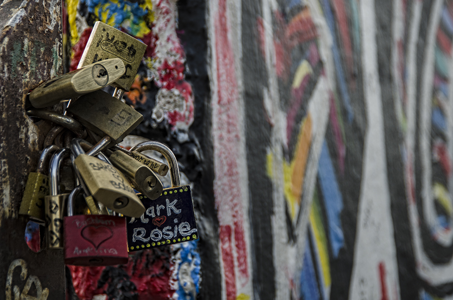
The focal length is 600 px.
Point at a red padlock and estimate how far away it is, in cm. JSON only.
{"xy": [94, 237], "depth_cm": 38.3}
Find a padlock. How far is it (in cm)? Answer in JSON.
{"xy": [164, 211], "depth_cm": 44.2}
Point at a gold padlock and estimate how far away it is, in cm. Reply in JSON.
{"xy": [55, 202], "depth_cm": 38.8}
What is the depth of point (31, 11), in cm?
42.4
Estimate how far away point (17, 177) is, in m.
0.398
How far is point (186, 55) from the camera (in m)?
0.647
